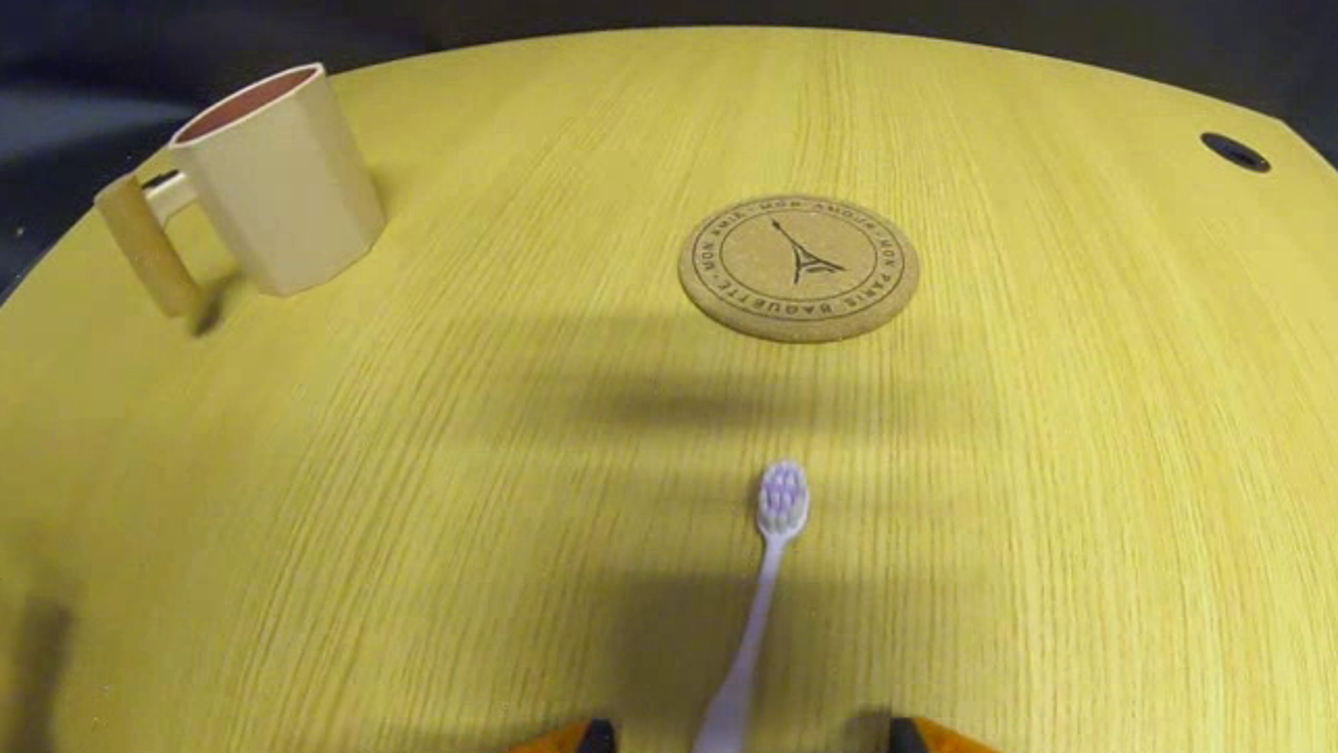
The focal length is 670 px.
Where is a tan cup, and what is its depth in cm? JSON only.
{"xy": [257, 159], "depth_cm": 20.1}
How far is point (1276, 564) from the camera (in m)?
0.174
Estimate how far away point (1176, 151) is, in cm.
34.0
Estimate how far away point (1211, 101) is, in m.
0.400
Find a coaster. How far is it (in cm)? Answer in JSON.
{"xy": [795, 263], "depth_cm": 25.7}
